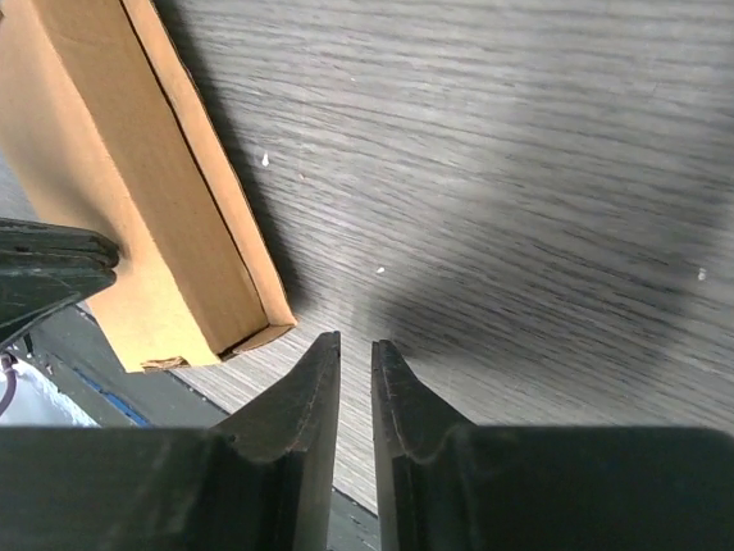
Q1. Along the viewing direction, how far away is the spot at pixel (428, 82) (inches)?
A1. Approximately 4.4 in

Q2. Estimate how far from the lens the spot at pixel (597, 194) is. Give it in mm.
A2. Approximately 100 mm

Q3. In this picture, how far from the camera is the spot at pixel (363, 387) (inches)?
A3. Approximately 6.6 in

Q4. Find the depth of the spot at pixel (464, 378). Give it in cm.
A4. Approximately 13.9 cm

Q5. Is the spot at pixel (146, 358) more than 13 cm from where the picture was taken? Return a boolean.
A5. True

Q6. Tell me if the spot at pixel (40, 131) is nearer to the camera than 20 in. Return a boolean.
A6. True

